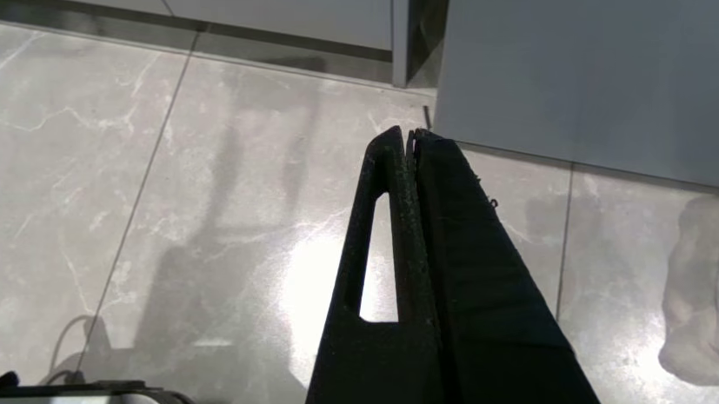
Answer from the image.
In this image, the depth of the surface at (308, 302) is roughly 75.2 cm.
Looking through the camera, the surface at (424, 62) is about 79.2 cm away.
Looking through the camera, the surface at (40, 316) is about 76.8 cm away.
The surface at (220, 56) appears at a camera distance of 84.9 cm.
